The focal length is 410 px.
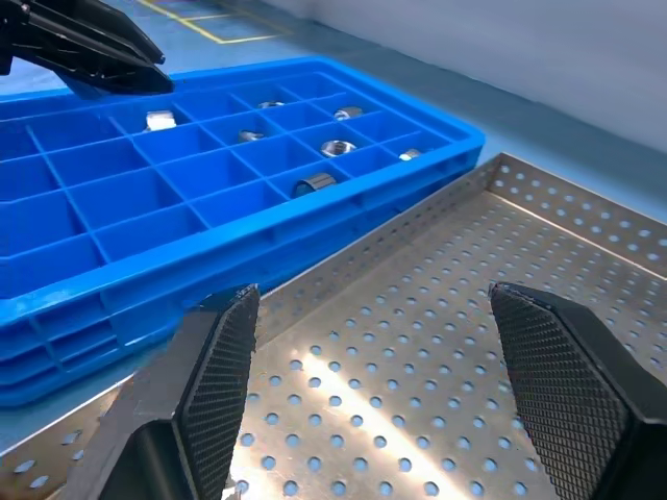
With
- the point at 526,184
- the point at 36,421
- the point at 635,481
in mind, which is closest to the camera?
the point at 635,481

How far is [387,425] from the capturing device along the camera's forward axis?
0.211 metres

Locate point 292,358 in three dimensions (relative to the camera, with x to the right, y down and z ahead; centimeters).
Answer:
(-2.2, 6.2, 23.4)

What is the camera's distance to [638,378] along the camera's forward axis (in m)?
0.063

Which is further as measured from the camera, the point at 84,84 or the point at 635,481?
the point at 84,84

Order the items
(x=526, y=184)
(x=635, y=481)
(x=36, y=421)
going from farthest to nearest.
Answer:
(x=526, y=184) > (x=36, y=421) > (x=635, y=481)

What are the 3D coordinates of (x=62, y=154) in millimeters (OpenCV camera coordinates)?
(-191, -68, 288)

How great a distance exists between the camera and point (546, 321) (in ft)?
0.259

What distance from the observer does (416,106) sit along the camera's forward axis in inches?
15.49

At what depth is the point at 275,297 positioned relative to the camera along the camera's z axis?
8.70 inches

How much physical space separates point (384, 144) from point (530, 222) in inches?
5.97

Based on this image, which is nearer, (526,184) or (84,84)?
(84,84)

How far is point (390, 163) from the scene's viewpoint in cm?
35.3

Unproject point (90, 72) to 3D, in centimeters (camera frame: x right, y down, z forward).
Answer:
(-14.8, -10.9, 25.0)

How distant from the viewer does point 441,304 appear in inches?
11.15

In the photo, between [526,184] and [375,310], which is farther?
[526,184]

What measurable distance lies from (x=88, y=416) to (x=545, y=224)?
14.61 inches

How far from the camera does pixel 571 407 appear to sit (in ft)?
0.231

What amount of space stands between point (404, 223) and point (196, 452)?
0.253m

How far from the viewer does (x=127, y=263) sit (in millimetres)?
195

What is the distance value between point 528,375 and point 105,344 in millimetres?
198

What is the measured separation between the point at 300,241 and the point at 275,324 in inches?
2.24

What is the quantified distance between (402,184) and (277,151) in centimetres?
11.9
